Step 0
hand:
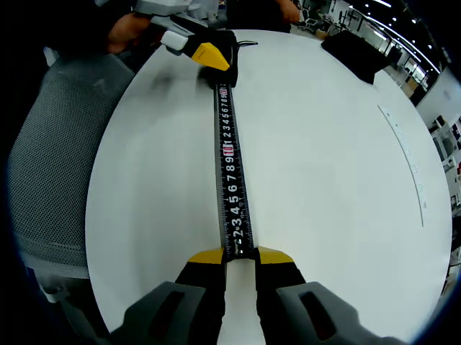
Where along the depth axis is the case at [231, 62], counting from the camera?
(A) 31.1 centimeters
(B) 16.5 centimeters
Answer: B
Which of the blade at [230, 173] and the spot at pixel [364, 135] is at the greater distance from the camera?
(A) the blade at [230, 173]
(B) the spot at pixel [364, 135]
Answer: B
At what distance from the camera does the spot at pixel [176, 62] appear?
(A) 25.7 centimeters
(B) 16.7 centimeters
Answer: A
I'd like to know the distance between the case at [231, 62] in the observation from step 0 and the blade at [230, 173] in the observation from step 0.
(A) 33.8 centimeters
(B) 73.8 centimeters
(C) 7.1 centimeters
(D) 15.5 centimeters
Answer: D
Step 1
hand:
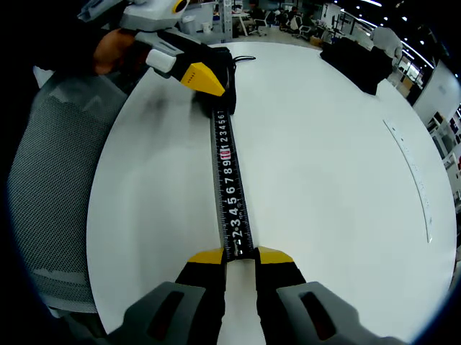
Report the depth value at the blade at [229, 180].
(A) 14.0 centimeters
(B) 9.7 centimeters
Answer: A
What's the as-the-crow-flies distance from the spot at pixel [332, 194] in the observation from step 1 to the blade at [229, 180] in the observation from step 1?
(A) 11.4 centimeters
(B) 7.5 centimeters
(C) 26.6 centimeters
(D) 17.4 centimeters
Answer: A
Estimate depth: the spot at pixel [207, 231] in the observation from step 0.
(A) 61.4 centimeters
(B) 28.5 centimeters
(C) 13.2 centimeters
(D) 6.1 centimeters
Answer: C
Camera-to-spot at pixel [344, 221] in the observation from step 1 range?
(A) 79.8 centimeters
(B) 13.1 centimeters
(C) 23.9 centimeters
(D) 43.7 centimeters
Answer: B
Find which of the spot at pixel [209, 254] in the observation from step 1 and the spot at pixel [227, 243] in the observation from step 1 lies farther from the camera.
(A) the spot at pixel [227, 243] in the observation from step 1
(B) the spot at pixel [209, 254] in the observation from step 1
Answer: A
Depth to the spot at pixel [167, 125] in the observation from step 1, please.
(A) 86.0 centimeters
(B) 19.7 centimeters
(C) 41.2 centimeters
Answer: B
